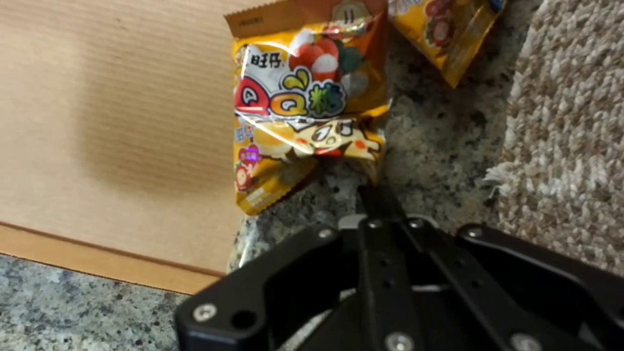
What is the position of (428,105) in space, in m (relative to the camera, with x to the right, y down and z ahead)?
(0.063, -0.039, 0.197)

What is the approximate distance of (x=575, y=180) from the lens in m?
0.195

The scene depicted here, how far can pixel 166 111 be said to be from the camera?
311mm

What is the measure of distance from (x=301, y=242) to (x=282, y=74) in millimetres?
73

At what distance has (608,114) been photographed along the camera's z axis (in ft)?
0.651

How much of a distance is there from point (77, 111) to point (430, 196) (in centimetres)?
29.9

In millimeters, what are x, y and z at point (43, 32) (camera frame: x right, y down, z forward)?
(-236, -125, 312)

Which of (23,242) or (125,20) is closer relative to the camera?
(23,242)

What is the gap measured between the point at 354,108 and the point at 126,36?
0.258m

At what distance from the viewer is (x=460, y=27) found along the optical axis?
18.1 centimetres

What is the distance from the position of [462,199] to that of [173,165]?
0.765 feet

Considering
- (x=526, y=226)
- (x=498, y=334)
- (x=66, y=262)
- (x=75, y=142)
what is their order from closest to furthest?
1. (x=498, y=334)
2. (x=526, y=226)
3. (x=66, y=262)
4. (x=75, y=142)

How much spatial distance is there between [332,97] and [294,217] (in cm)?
7.4

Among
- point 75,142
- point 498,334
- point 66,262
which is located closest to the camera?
point 498,334

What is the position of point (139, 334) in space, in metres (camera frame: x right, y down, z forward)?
(-0.149, 0.135, 0.305)

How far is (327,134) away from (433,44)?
0.076 m

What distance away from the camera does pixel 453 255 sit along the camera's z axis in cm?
10.6

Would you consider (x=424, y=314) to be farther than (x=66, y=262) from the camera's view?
No

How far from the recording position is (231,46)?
314 millimetres

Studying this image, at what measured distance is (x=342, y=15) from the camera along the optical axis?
144mm

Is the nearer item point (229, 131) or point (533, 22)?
point (533, 22)

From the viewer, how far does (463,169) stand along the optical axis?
0.198m

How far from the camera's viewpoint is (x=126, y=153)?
30.9cm
